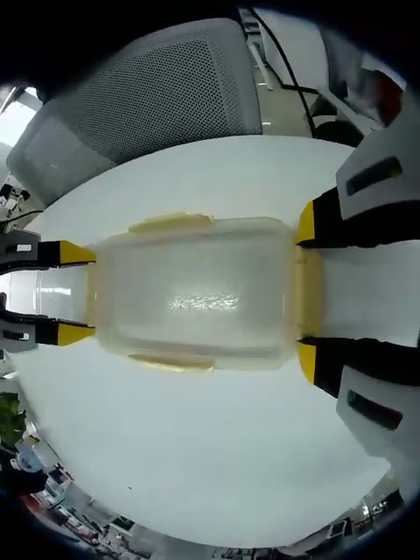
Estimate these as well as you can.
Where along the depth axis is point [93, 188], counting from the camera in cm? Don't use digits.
twenty centimetres
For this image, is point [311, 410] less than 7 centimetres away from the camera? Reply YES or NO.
NO
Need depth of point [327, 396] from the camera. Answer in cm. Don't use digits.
thirteen centimetres
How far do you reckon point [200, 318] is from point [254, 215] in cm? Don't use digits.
ten centimetres
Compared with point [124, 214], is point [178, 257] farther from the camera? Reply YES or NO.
NO
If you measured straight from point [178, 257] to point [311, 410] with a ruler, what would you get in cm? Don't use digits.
nineteen centimetres
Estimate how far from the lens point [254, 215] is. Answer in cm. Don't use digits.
fifteen centimetres
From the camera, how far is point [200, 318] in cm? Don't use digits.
fourteen centimetres
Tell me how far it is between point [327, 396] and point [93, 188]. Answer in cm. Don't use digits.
thirty-nine centimetres
